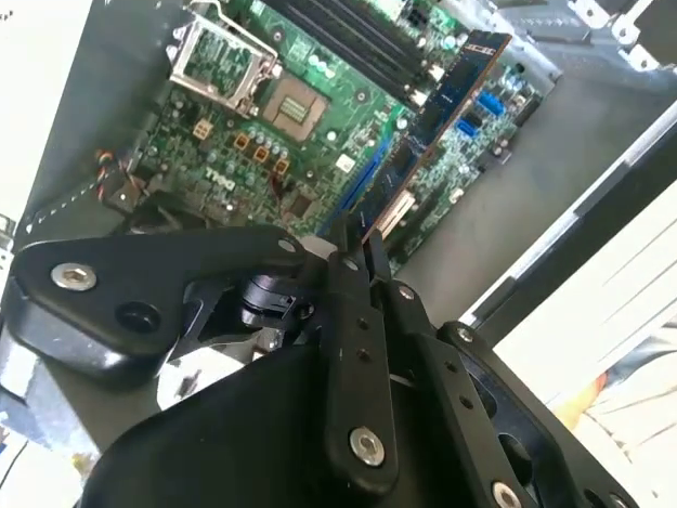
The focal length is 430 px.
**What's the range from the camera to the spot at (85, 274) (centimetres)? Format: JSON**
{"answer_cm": 7.2}

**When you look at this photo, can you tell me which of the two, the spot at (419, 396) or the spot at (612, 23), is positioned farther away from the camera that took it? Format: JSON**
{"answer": "spot at (612, 23)"}

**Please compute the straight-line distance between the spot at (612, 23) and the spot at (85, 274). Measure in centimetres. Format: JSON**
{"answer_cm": 22.0}

